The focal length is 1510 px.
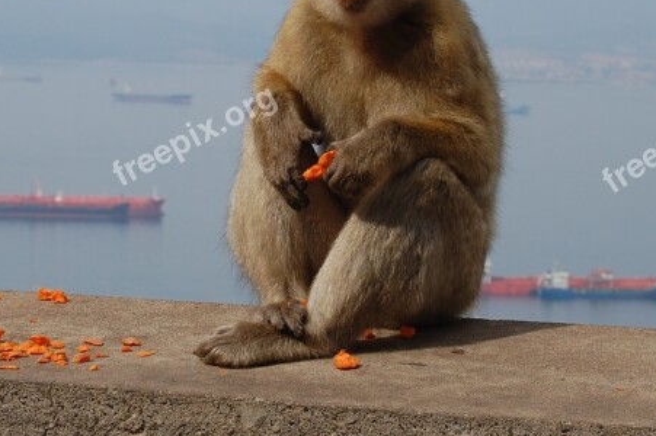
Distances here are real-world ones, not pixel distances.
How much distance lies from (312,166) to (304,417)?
113 cm

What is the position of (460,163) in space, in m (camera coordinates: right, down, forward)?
(0.38, -0.16, 4.35)

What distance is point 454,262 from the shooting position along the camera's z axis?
173 inches

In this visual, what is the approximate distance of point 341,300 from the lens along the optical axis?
4.24m

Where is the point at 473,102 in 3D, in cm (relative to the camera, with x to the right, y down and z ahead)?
(43, -34, 448)

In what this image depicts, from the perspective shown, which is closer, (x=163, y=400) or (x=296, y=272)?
(x=163, y=400)

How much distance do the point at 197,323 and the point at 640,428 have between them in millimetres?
1701

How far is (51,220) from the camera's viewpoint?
32244 mm

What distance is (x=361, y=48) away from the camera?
457 cm

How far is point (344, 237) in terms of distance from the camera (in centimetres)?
423

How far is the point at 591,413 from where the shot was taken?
12.0 feet

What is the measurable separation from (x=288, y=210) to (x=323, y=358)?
0.49m

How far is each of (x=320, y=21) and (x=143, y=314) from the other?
1114 mm

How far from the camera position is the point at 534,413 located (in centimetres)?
361

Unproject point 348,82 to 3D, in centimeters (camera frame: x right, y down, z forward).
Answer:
(6, -42, 462)

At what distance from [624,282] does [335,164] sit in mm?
29140

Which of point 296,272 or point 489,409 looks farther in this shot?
point 296,272

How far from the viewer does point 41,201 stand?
3296cm

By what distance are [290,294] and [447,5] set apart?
100 cm

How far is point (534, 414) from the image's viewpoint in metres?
3.59
